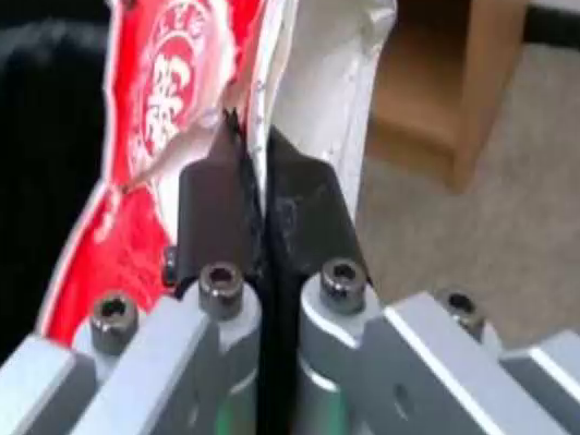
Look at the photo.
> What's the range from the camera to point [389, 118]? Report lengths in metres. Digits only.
0.755
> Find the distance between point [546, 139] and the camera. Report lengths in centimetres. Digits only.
80.5
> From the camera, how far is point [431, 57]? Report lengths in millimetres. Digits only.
818
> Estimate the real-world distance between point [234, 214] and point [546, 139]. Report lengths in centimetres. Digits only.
78.8
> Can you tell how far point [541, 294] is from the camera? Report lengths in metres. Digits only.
0.661
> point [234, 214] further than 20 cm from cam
no
